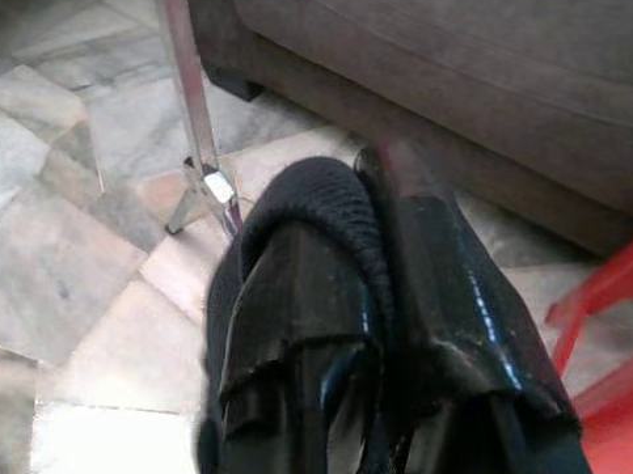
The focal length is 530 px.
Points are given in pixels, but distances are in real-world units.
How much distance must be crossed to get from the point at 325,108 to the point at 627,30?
1.579ft

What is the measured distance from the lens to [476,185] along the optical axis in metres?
0.85

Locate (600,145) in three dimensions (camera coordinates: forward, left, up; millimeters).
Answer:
(640, -335, 108)

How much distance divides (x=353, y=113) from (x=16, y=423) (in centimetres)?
69.8

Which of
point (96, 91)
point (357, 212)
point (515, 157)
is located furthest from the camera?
point (96, 91)

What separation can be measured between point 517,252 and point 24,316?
812 mm

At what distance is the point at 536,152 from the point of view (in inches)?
27.53

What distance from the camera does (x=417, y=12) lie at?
662 mm

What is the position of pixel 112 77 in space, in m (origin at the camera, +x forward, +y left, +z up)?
(1.163, 0.465, 0.363)

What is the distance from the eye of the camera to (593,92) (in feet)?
1.99

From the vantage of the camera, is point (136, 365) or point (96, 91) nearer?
point (136, 365)

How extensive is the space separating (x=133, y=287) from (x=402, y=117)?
20.18 inches

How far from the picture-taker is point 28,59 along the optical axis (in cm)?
120.4

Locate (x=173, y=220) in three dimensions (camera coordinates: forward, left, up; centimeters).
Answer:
(90.1, 24.5, 2.9)

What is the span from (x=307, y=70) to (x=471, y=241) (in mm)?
865

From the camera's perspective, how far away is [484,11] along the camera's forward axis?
0.63 m

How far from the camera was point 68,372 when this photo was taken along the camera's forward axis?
0.78 meters

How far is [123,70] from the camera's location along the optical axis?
118.2 cm

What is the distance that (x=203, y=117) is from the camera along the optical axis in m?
0.51

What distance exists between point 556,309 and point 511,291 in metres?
0.83

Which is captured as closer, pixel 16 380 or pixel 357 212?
pixel 357 212

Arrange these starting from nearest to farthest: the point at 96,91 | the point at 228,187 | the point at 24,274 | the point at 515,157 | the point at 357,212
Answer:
the point at 357,212, the point at 228,187, the point at 515,157, the point at 24,274, the point at 96,91
